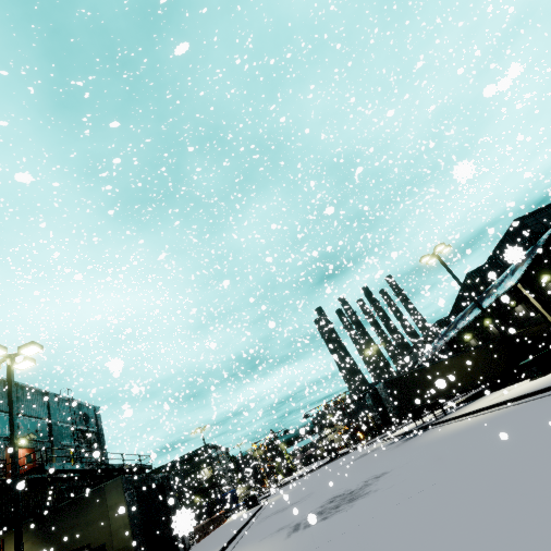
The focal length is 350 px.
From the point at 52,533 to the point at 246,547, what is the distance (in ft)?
36.1

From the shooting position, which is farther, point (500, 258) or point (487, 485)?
point (500, 258)

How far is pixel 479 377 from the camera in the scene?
29784 millimetres

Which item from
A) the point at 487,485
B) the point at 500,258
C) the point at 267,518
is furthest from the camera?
the point at 500,258

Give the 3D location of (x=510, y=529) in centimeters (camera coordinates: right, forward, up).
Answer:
(309, 489, -336)

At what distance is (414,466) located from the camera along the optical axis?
45.9 feet

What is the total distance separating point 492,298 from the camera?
28.6m

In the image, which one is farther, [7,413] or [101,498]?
[7,413]

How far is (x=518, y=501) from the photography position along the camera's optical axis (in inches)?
224

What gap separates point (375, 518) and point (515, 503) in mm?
4380

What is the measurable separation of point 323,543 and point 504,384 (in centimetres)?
3242

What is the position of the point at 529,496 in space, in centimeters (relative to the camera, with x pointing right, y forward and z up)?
(389, 569, -339)

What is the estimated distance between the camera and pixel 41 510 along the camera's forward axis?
23532 millimetres

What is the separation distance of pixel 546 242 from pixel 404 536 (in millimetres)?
26632

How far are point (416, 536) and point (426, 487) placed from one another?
378cm

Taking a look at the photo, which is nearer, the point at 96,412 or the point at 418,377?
the point at 418,377

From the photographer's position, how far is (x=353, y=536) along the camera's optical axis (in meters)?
8.39

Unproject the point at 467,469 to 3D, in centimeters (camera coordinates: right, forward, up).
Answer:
(485, 929, -494)

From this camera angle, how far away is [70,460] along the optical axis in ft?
94.4

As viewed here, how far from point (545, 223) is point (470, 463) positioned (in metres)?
28.7

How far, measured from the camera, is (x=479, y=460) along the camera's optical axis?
9.70 meters

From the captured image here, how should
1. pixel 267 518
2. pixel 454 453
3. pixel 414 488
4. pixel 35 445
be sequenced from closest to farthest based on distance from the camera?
pixel 414 488 < pixel 454 453 < pixel 267 518 < pixel 35 445

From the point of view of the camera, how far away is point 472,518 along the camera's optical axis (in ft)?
19.4
